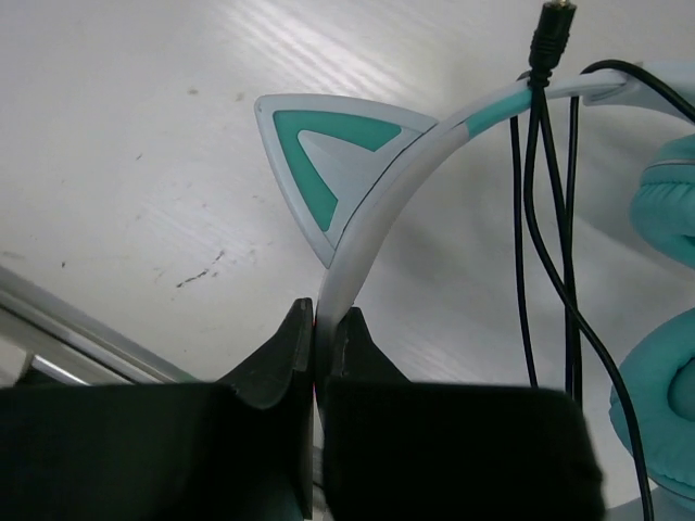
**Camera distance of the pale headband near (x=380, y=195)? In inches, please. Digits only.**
4.8

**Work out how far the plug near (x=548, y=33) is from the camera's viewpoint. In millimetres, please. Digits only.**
110

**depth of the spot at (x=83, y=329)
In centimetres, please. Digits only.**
28.4

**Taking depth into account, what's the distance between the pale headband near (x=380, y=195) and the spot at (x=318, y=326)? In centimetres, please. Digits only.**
4.1

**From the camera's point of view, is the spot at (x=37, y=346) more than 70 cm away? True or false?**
False

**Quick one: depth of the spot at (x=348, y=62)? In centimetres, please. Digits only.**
21.9

